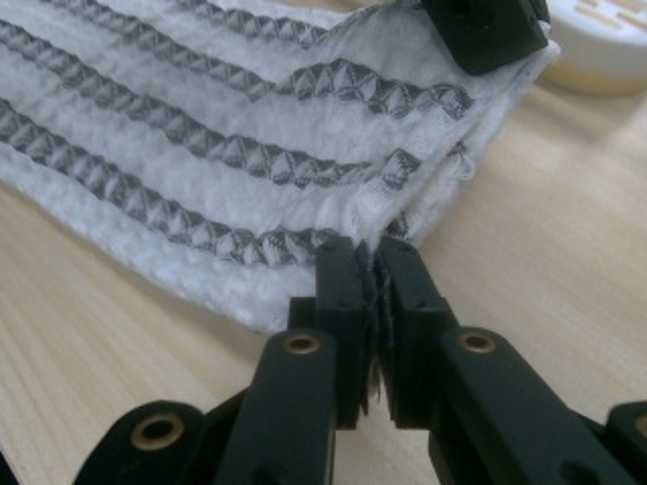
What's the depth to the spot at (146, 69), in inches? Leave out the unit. 7.4
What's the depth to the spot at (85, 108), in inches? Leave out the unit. 7.0
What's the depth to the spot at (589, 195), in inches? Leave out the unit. 6.4
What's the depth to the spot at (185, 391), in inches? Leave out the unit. 5.0
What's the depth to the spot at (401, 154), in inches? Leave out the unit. 4.9
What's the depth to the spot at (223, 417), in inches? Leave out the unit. 2.4
